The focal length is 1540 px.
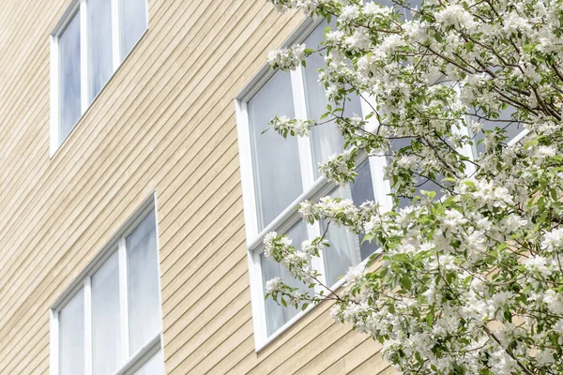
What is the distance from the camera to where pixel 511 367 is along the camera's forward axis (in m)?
5.96

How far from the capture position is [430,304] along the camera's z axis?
5806 mm

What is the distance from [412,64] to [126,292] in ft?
31.1

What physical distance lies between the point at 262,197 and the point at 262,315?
128 cm

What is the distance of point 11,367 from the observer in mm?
20011

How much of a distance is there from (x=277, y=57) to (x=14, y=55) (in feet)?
52.5

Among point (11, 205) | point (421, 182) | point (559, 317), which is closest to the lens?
point (559, 317)

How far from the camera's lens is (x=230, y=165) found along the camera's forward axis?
1436cm

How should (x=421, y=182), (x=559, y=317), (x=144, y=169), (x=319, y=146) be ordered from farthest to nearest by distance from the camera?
(x=144, y=169) > (x=319, y=146) > (x=421, y=182) > (x=559, y=317)

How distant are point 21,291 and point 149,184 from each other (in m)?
4.44

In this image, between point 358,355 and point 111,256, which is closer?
point 358,355

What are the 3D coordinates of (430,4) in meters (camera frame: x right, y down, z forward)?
(0.68, -0.84, 7.02)

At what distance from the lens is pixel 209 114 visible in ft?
50.2

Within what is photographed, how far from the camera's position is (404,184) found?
766 centimetres

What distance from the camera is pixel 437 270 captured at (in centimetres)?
569

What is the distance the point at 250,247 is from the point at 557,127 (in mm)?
6840

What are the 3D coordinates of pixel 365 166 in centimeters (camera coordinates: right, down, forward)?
(64, -16, 1176)

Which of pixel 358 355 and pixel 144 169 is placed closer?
pixel 358 355

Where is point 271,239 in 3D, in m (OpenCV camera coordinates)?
(-0.05, 0.26, 7.76)

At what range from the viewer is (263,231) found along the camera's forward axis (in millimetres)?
13224

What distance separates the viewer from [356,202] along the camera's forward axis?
1181 centimetres

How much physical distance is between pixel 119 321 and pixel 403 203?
6.50m

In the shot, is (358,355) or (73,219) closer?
(358,355)
